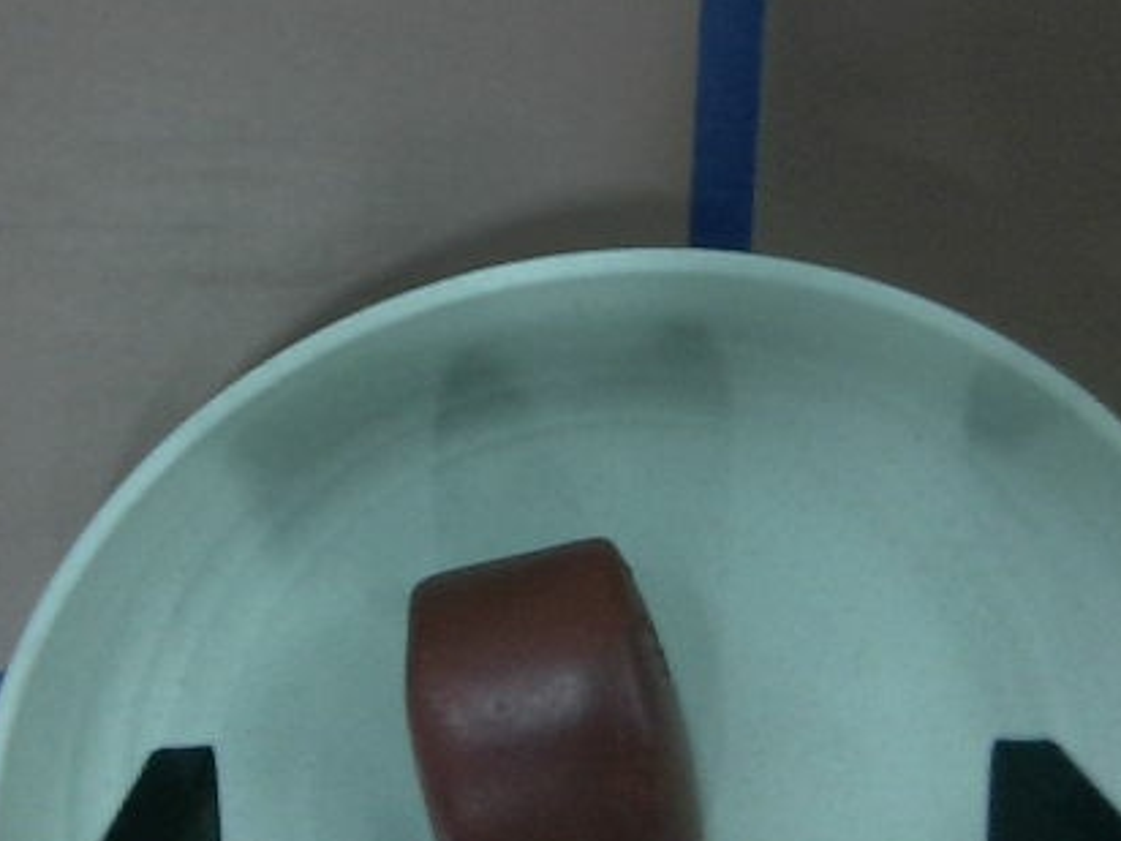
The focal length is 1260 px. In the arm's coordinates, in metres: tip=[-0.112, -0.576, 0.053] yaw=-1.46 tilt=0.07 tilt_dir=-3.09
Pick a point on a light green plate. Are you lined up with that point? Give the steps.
Light green plate: at (904, 548)
Spot straight below the gripper: (589, 738)
Gap right in the image: about 0.054 m
Gap up in the image: about 0.013 m
Image right, in the arm's axes = (cos(yaw), sin(yaw)) = (cos(-1.46), sin(-1.46)) = (0.111, -0.994)
Image up, in the arm's axes = (-sin(yaw), cos(yaw)) = (0.994, 0.111)
Move = gap right * image right + gap up * image up = 0.054 * (0.111, -0.994) + 0.013 * (0.994, 0.111) = (0.019, -0.052) m
Target = tip + move = (-0.112, -0.576) + (0.019, -0.052) = (-0.093, -0.628) m
Distance to move = sqrt(0.019^2 + (-0.052)^2) = 0.055 m
Lined up (within 0.02 m)? 0.055 >= 0.02, so no
